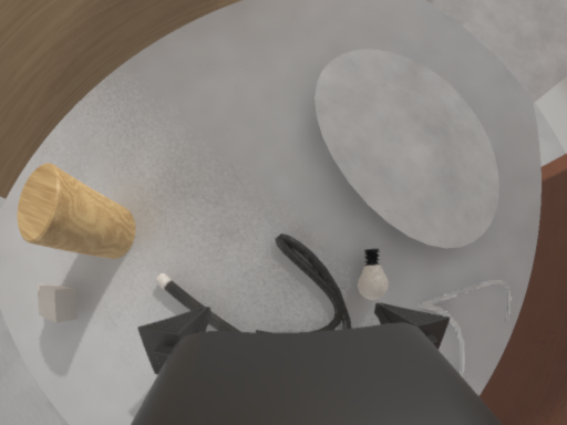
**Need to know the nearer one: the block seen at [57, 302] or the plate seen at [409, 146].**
the block

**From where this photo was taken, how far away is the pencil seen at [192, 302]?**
approximately 0.140m

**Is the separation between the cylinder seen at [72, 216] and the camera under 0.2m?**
yes

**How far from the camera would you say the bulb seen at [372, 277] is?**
approximately 0.145m

